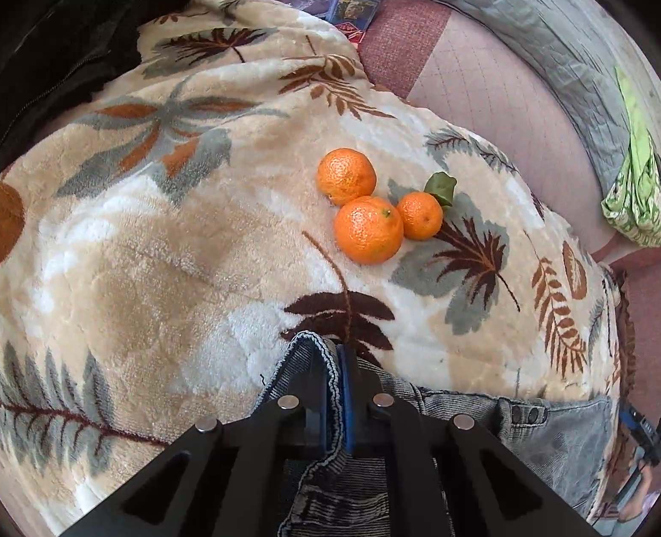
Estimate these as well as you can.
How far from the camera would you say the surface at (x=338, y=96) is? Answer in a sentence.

It's roughly 22.3 cm from the lens.

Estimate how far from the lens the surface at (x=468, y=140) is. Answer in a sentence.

Its depth is about 30.3 cm.

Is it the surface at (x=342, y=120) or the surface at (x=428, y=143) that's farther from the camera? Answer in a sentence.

The surface at (x=428, y=143) is the farther one.

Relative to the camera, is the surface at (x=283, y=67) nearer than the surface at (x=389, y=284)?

nope

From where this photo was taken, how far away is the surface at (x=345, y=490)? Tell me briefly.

8.1 cm from the camera.

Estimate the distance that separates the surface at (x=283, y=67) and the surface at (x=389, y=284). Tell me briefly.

About 21.3 cm, straight-line.

